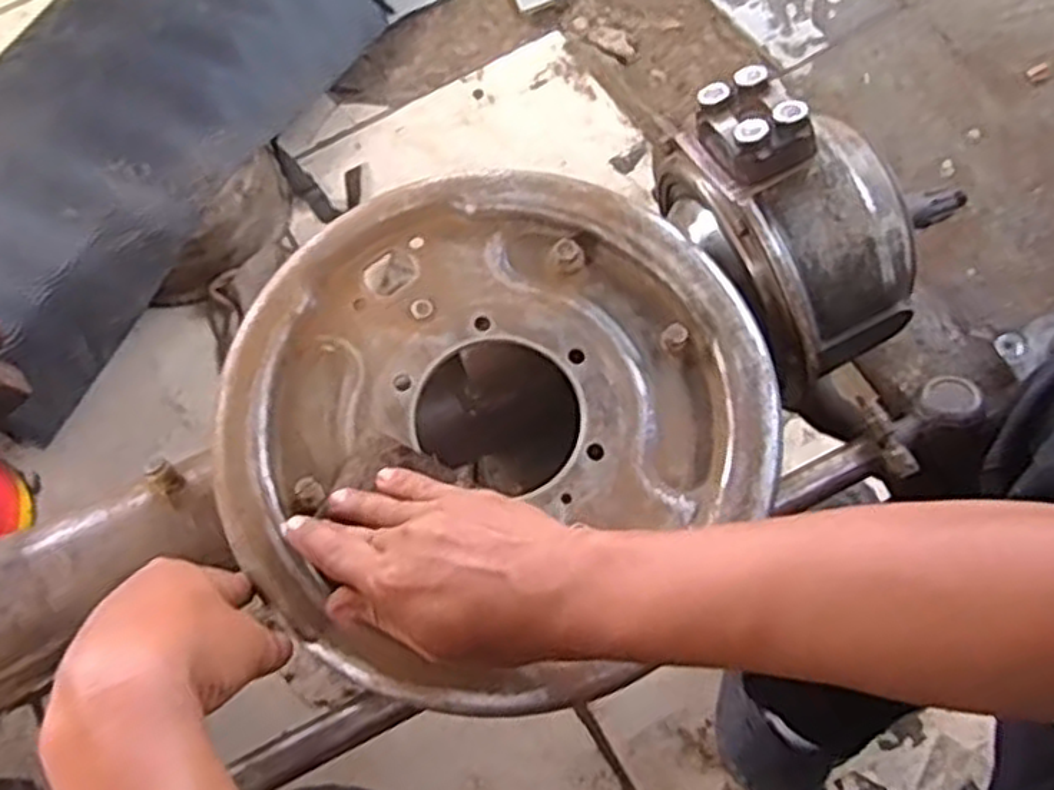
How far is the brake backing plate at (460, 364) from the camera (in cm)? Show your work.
Edges: (213, 443), (783, 443)
Real size ~ 31.1 cm
Apparent size = 783 - 213 = 570 px
Focal length ~ 910 px
Distance = focal length * real size / apparent size = 910 * 31.1 / 570 = 49.7 cm
